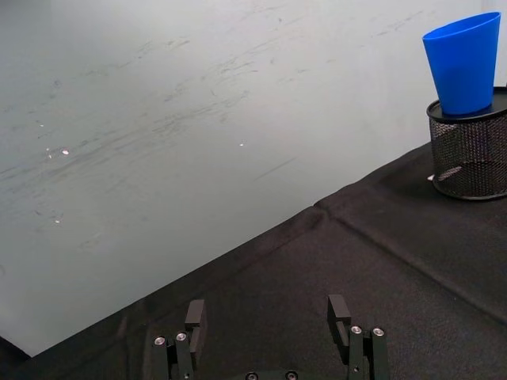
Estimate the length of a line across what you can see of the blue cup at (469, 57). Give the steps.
Actual size ≈ 9.1 cm
Edge pixels: (459, 20), (483, 107)
Size in the image = sqrt((483 - 459)^2 + (107 - 20)^2) = 90 px
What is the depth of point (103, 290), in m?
0.668
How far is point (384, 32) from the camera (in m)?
0.729
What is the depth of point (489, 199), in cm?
32.7
